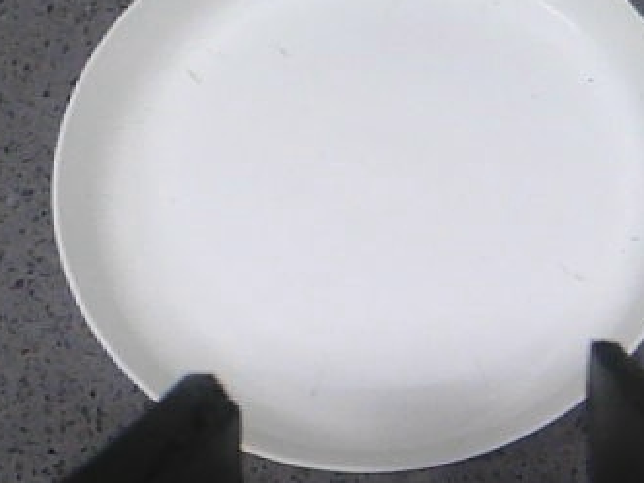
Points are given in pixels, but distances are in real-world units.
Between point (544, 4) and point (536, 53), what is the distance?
0.02 m

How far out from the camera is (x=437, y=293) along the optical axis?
27.5 cm

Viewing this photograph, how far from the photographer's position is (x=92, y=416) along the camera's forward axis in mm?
275

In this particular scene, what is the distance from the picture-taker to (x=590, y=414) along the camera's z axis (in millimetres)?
125

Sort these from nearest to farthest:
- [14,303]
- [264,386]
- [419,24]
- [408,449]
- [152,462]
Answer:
[152,462] < [408,449] < [264,386] < [14,303] < [419,24]

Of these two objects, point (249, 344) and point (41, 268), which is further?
point (41, 268)

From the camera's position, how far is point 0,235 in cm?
30.2

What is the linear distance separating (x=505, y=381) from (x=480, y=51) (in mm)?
111

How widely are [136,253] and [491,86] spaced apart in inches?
4.80

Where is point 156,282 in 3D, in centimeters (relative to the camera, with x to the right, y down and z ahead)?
(-4.8, 1.2, 28.6)

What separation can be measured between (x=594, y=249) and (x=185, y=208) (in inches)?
4.90

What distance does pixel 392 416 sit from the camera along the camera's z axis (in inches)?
10.15

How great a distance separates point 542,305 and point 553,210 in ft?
0.10

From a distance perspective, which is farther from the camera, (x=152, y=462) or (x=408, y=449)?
(x=408, y=449)

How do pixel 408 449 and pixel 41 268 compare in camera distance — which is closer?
pixel 408 449

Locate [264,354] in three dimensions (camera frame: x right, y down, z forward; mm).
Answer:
(-16, 32, 273)

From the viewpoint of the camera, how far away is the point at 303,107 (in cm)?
30.8

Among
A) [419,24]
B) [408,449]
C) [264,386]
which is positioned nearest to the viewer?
[408,449]

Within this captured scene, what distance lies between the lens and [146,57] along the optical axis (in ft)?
1.01

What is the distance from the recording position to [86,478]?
94mm

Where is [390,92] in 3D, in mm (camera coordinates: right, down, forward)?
(22, -48, 306)

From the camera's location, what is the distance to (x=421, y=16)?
1.033ft

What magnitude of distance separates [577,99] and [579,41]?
1.9 cm
